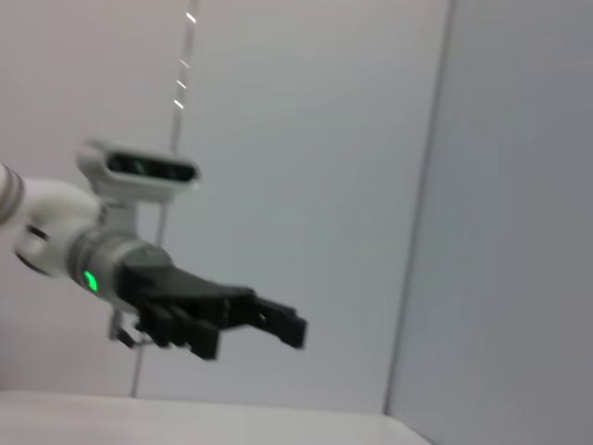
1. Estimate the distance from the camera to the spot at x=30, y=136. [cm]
It's roughly 72.8cm from the lens.
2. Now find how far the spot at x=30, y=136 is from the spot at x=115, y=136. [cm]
Approximately 10.3cm.
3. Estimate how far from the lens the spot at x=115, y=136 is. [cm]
About 76.4cm.
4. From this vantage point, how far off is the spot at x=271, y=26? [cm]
Around 83.4cm.
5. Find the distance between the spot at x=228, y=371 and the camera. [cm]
Estimated at 83.2cm.
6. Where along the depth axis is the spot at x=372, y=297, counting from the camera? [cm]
It's roughly 91.8cm from the lens.
